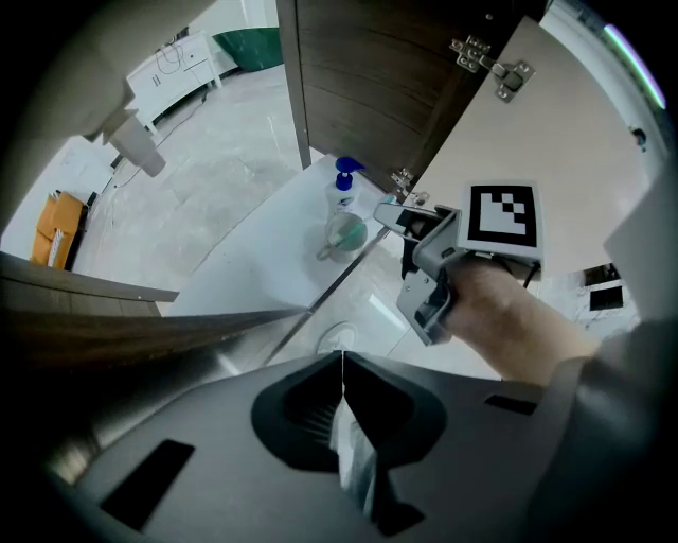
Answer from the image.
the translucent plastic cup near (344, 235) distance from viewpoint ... 296 millimeters
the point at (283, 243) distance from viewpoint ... 394 millimeters
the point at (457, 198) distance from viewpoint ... 267 millimeters
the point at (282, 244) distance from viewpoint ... 393 millimeters
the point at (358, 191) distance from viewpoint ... 301 millimeters
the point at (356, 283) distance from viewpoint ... 593 millimeters
